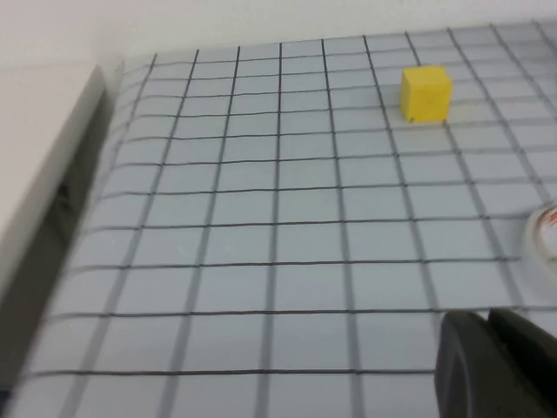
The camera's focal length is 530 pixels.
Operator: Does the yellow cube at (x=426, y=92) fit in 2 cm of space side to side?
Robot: Nope
